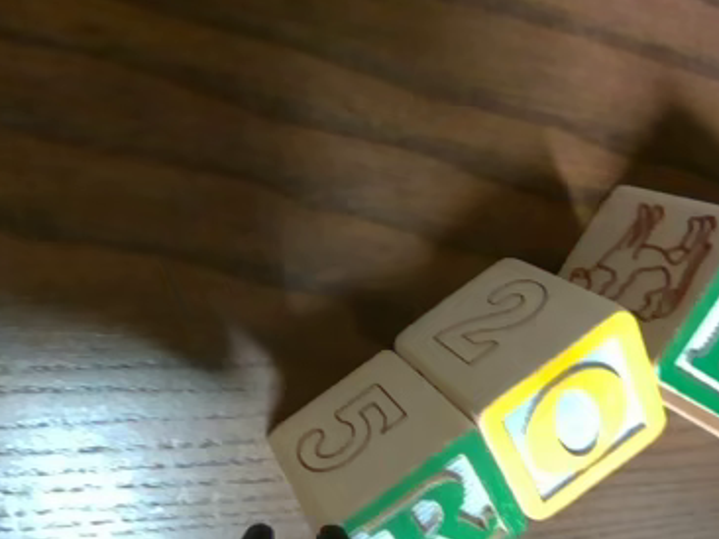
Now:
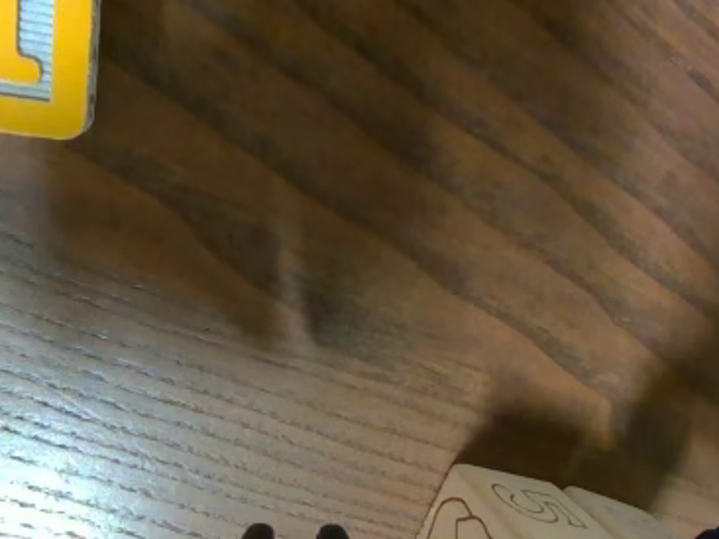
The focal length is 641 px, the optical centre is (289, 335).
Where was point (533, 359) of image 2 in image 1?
[208, 283]
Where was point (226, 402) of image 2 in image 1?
out of view
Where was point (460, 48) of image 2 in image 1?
out of view
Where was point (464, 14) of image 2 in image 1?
out of view
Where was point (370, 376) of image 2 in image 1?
out of view
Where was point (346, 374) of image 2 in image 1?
out of view
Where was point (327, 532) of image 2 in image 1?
on the gripper
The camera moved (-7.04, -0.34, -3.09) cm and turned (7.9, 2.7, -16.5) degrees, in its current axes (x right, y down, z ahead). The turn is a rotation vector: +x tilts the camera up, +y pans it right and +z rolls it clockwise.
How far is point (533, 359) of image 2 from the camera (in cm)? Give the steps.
Same point in image 1: (208, 283)
Lens distortion: small
Corrected for the turn = (208, 283) rotated by (-7.9, -2.7, 16.5) degrees = (183, 345)
Disparity in x = 183 - 533 = -350 px
Pixels from centre = 183 - 289 = -106 px
Depth = (focal length × move right - pixels from centre × move ahead) / disparity = (641 × (-7.04) - (-106) × (-3.09)) / (-350) = (-4512.64 - 327.54) / (-350) = -4840.18 / (-350) = 13.8 cm
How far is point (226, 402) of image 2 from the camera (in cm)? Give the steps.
Same point in image 1: out of view, so can't triangulate
Depth by eye ≈ 12.3 cm
